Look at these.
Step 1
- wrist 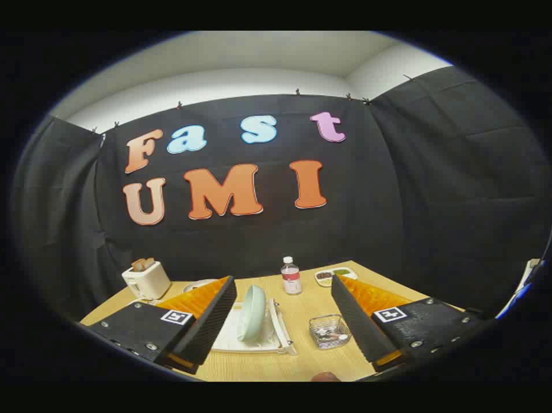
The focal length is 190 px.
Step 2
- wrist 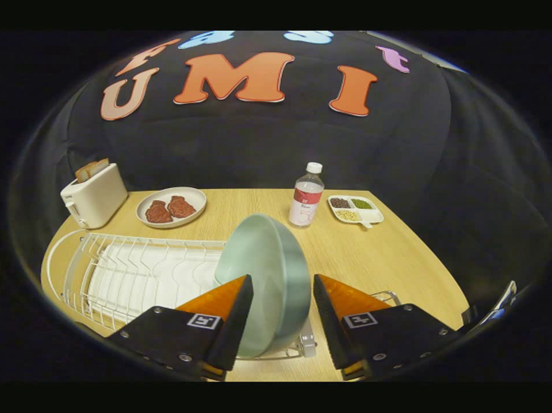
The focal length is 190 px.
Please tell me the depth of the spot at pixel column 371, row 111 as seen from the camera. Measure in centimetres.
48.0 centimetres
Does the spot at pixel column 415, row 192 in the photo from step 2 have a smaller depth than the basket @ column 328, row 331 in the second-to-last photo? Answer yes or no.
no
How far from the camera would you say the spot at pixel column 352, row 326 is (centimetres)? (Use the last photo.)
6.0 centimetres
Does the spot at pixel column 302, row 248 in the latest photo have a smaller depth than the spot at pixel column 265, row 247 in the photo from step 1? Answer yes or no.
yes
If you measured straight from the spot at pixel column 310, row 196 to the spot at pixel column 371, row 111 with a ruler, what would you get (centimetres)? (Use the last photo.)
42.5 centimetres
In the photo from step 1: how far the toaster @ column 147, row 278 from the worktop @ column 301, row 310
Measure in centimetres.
53.2 centimetres
